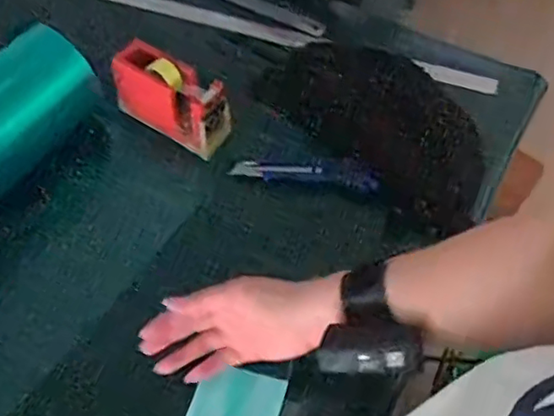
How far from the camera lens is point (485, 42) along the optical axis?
212.5cm

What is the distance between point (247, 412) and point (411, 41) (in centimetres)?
51.3

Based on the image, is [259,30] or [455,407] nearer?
[455,407]

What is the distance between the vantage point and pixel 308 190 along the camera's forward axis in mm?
664

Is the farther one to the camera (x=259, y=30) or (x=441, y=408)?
(x=259, y=30)

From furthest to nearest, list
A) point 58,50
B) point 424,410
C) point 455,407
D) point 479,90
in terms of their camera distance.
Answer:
1. point 479,90
2. point 58,50
3. point 424,410
4. point 455,407

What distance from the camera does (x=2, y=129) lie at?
620 mm

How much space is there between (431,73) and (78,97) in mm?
429

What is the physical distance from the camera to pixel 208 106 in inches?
24.97

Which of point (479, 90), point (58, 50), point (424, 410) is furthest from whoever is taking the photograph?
point (479, 90)

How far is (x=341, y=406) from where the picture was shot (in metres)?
0.534

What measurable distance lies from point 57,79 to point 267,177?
0.246m

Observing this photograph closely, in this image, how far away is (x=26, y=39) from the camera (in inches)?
23.87

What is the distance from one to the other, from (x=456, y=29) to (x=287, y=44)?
1.489 meters

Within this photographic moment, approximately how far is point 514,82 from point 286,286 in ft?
1.478

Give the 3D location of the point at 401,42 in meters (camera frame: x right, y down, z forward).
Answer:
(0.160, -0.212, 0.759)

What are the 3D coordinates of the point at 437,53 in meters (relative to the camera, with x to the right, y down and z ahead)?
(0.208, -0.201, 0.769)

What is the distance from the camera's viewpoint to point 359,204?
0.647m

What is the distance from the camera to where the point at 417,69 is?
0.747 metres

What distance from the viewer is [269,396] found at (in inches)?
21.17

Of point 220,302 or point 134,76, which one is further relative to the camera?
point 134,76

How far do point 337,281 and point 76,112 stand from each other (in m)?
0.356

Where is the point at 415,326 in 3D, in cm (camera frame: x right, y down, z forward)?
(9.8, 8.4, 41.7)
